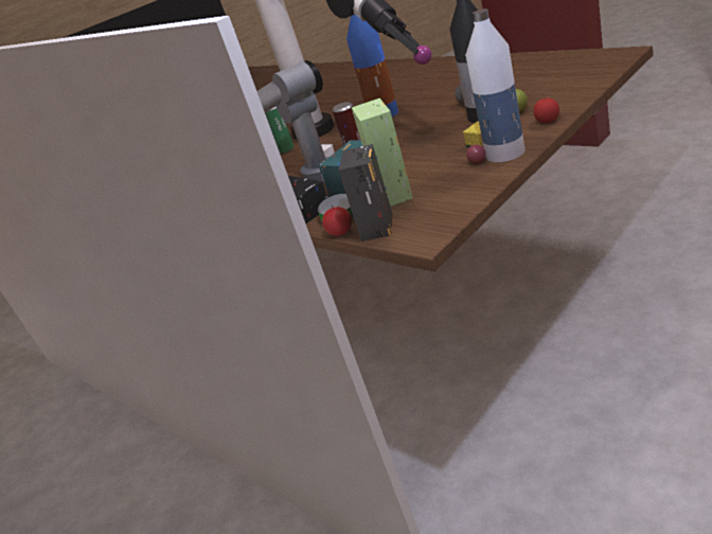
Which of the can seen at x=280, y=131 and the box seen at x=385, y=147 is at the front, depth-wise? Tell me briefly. The box is in front.
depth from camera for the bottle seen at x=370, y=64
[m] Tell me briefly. 1.79m or so.
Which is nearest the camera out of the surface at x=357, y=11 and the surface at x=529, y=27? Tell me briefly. The surface at x=357, y=11 is closer to the camera.
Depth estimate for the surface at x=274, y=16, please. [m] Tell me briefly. The depth is 1.75m.
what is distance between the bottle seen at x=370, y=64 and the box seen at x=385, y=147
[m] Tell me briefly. Roughly 0.54m.
